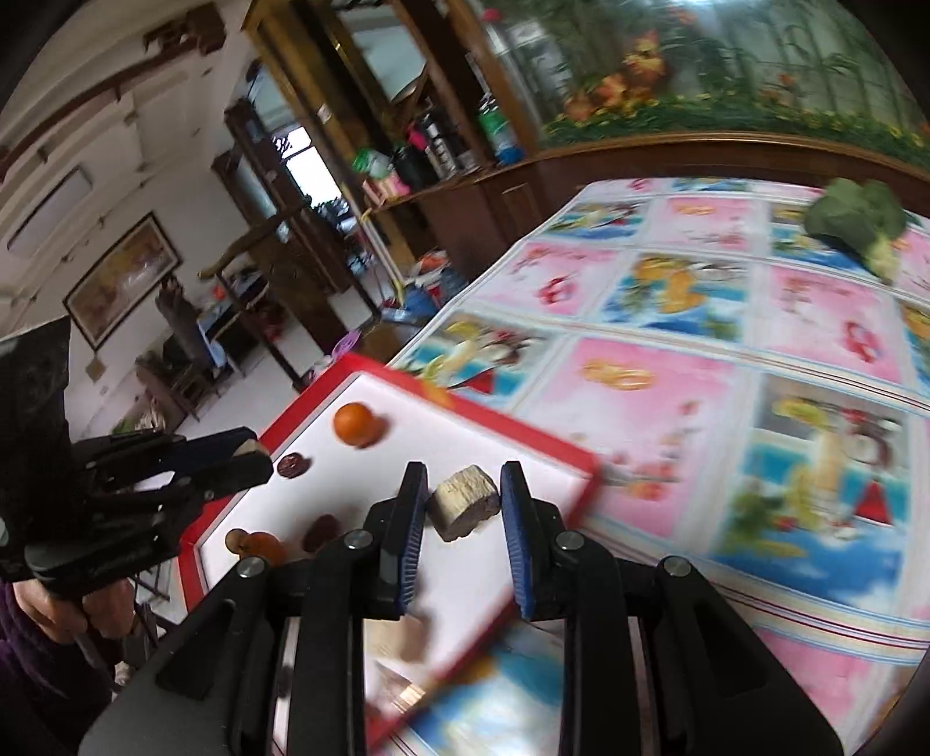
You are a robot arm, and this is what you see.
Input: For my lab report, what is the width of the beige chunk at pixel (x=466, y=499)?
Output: 0.024 m.
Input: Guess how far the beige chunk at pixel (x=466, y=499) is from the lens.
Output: 0.110 m.
